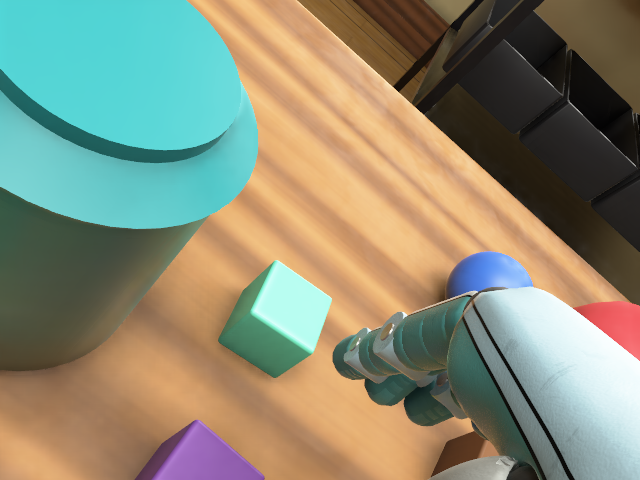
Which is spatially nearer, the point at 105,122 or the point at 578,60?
the point at 105,122

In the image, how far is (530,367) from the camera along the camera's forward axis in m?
0.10

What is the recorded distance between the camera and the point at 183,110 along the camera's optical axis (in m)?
0.17

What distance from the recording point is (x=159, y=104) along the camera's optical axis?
164 millimetres

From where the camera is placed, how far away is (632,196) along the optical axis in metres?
1.25

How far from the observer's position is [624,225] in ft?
4.25

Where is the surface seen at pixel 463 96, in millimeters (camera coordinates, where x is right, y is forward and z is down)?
(343, 1387, -343)

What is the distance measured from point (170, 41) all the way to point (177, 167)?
0.144 ft

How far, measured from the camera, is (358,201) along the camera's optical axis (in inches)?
16.77

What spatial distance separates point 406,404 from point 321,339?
122 mm

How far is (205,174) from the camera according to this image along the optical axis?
0.17 meters

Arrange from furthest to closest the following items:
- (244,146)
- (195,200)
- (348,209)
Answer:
1. (348,209)
2. (244,146)
3. (195,200)

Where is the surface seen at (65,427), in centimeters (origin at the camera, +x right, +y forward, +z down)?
(-10.5, 23.9, 7.7)

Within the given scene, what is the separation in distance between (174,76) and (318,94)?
30.5 centimetres

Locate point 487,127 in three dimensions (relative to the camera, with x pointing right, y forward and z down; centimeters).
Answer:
(39.7, 137.5, -26.6)

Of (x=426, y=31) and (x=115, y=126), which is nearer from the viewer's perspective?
(x=115, y=126)

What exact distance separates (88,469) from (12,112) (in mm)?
156

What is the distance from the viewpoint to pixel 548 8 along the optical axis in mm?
2040

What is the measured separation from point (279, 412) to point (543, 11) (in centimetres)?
212.8

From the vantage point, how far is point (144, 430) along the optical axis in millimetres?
256

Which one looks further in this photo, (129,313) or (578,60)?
(578,60)

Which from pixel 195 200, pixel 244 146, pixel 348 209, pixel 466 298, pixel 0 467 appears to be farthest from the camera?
pixel 348 209

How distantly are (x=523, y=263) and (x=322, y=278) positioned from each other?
0.767ft
